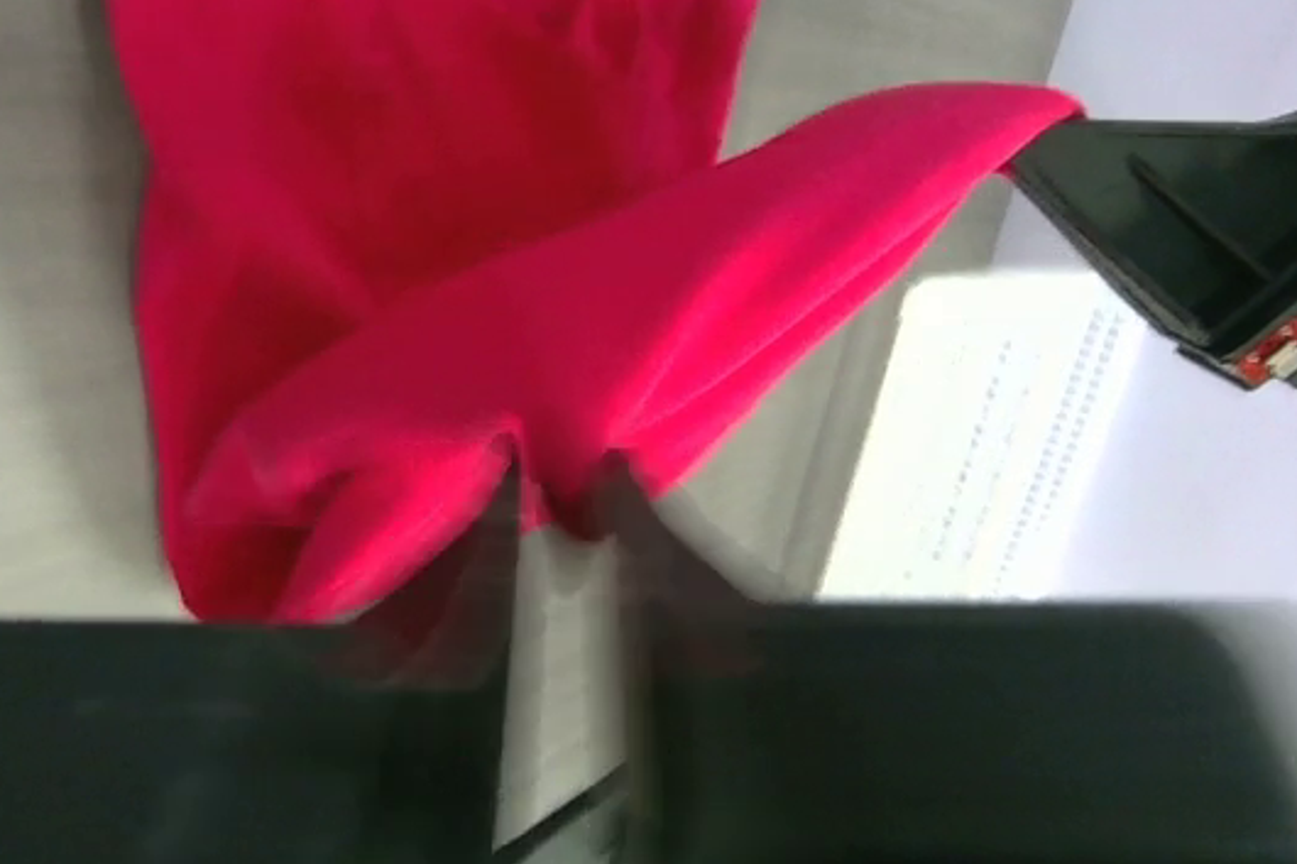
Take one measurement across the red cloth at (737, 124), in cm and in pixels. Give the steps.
Actual size ≈ 24.4 cm
Endpoints: (150, 184), (1056, 93)
Size in pixels = √((1056 − 150)² + (184 − 93)²) = 911 px
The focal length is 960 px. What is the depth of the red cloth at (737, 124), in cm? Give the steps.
Distance = focal length × actual size ÷ size in pixels = 960 × 24.4 ÷ 911 = 25.7 cm
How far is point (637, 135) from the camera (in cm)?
33.2
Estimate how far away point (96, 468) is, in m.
0.238
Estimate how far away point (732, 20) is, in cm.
35.2
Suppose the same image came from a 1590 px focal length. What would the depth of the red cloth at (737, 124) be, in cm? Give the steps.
Distance = focal length × actual size ÷ size in pixels = 1590 × 24.4 ÷ 911 = 42.6 cm
